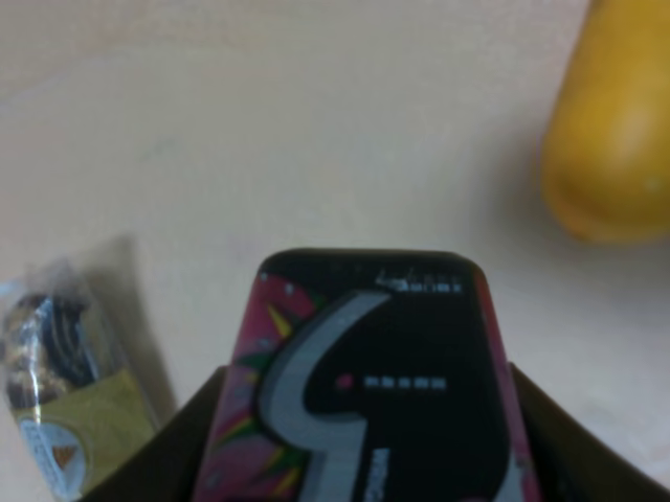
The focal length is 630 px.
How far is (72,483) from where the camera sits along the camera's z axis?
23.2 cm

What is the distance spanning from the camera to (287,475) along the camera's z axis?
7.9 cm

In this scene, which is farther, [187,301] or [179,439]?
[187,301]

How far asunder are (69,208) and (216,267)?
6.3 cm

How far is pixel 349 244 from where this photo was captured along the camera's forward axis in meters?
0.248

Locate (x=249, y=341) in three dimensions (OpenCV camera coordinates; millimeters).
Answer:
(-13, 14, 96)

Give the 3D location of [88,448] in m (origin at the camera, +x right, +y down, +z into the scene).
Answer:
(-0.089, 0.073, 0.234)

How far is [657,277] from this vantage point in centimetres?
23.9

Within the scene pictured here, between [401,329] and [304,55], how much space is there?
16.7cm

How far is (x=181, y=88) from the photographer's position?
0.244 meters

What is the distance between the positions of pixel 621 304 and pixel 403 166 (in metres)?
0.097

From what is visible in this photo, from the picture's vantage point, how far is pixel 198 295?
0.834 feet

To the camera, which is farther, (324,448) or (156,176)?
(156,176)

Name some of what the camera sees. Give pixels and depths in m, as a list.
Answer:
- box (369, 388): 0.088 m

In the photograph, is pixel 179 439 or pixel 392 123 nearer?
pixel 179 439

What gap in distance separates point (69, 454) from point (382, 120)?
0.549ft

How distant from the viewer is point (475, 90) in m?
0.235

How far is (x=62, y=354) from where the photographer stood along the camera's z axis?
23.8cm
